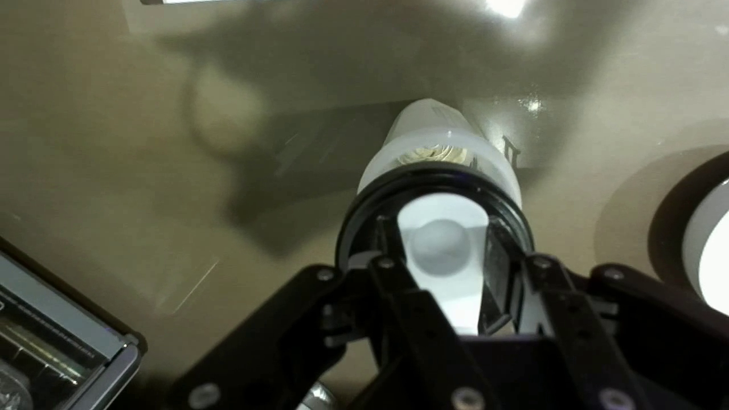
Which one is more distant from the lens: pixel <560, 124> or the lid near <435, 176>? pixel <560, 124>
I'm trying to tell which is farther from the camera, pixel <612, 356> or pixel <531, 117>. pixel <531, 117>
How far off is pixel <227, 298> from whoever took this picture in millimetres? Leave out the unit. 500
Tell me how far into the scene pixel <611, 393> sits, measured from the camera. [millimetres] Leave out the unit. 71
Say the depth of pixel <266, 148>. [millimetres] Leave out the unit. 417
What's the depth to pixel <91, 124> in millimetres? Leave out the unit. 429
